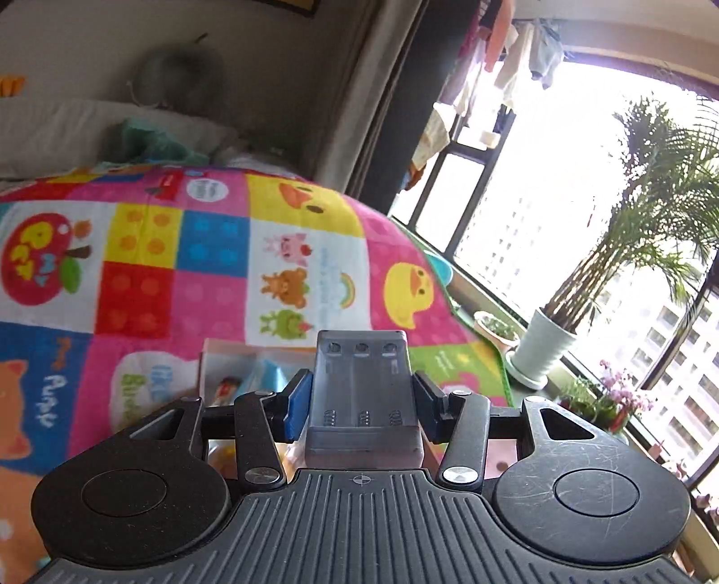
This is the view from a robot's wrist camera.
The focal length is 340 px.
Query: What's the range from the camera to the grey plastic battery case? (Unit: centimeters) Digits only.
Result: 13.0
